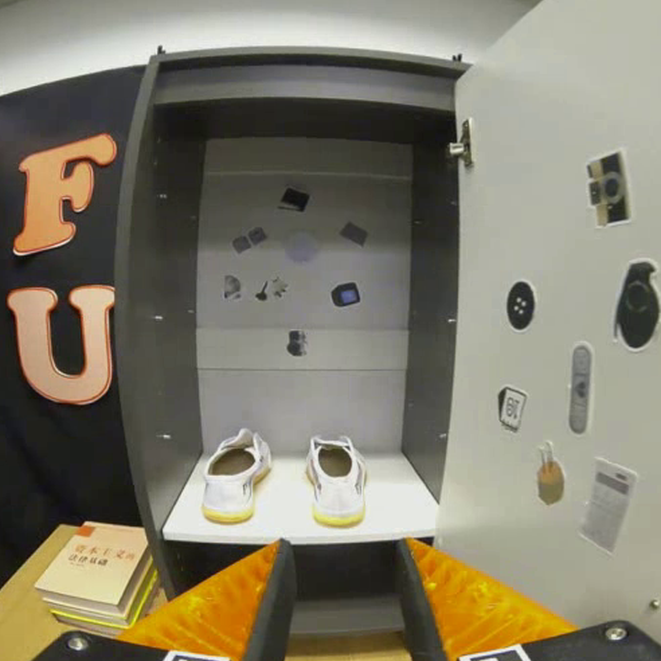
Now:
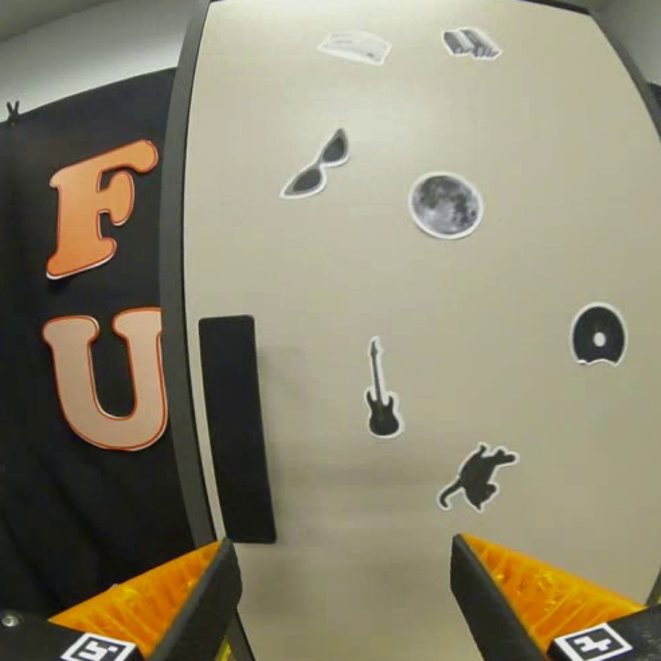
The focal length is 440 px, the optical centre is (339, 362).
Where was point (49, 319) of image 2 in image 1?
[13, 289]
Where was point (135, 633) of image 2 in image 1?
on the gripper
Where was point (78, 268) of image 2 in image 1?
[41, 246]
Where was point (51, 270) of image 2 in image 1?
[17, 247]
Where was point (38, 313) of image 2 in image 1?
[3, 284]
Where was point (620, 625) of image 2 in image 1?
on the gripper
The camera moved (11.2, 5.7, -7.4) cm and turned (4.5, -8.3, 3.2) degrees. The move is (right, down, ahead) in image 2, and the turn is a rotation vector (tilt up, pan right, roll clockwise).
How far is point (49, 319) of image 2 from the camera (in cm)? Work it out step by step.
Match in image 1: (13, 289)
Lens distortion: too large to triangulate
Depth by eye ~ 79.2 cm
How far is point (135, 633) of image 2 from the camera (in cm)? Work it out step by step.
Match in image 1: it moves with the camera, so can't triangulate
Depth by eye ~ 8.0 cm
